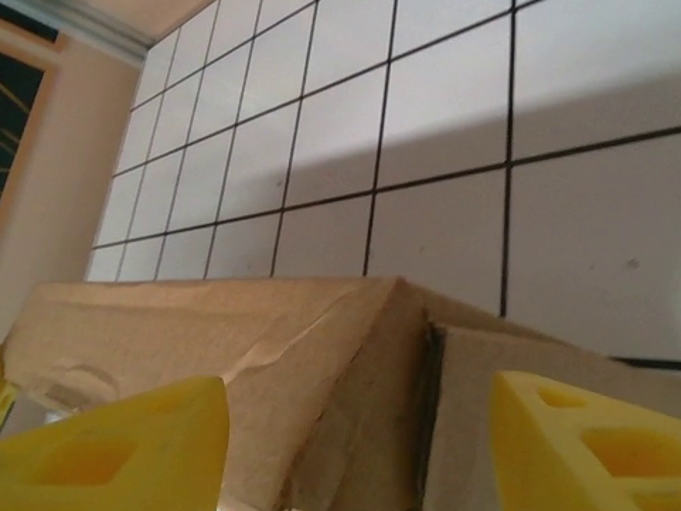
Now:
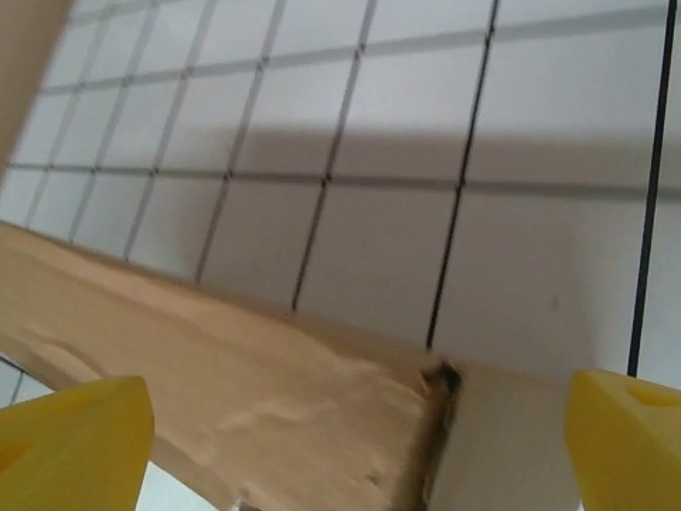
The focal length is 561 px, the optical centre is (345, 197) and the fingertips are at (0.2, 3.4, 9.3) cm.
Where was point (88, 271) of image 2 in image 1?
[109, 295]
